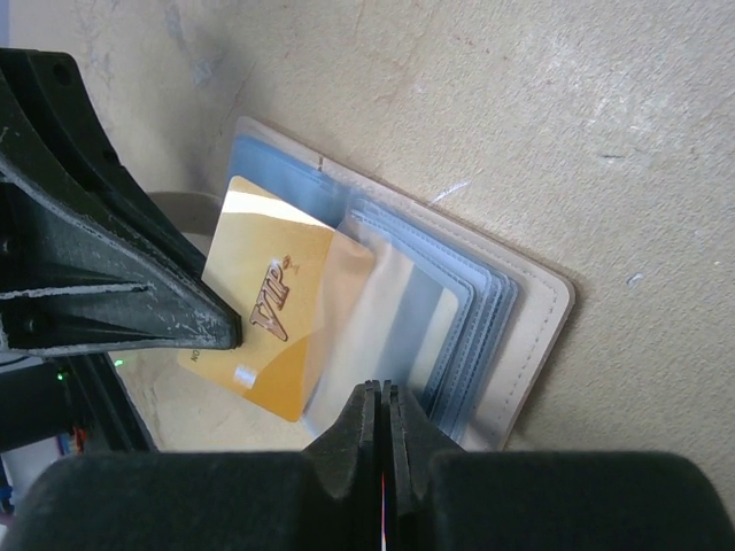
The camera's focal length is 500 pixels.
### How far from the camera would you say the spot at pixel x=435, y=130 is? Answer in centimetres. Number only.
15

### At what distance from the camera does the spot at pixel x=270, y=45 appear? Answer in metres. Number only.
0.20

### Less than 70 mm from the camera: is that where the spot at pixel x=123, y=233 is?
Nope.

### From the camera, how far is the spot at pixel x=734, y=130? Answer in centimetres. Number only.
10

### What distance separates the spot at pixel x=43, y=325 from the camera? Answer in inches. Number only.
7

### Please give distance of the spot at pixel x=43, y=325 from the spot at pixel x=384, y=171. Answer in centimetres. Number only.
14

